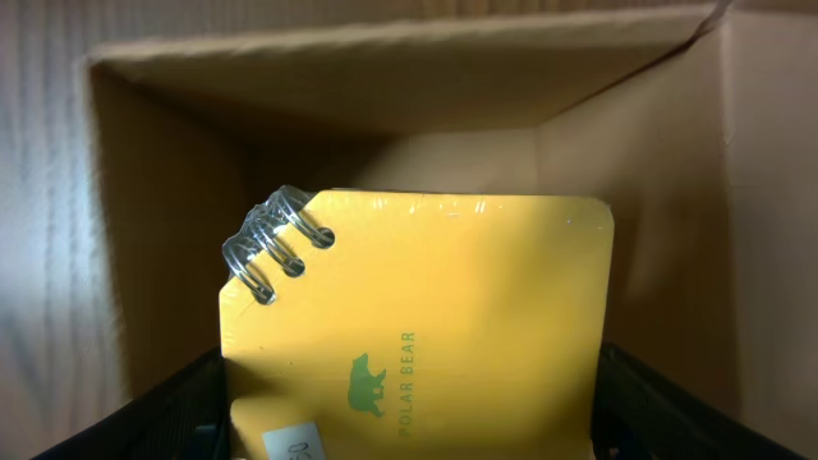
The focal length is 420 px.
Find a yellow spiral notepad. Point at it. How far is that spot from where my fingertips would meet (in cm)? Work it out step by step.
Where the fingertips would meet: at (404, 380), depth ~ 9.5 cm
Yellow spiral notepad: at (413, 320), depth ~ 7.8 cm
Forward = object depth - fingertip depth = 7.8 - 9.5 = -1.7 cm
Right of the fingertips ~ 0.2 cm
Down from the fingertips ~ -1.8 cm
Total distance = sqrt(forward**2 + right**2 + down**2) = sqrt((-1.7)**2 + 0.2**2 + (-1.8)**2) = 2.5 cm
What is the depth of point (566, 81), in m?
0.12
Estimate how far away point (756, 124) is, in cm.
9.4
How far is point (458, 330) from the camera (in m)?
0.08
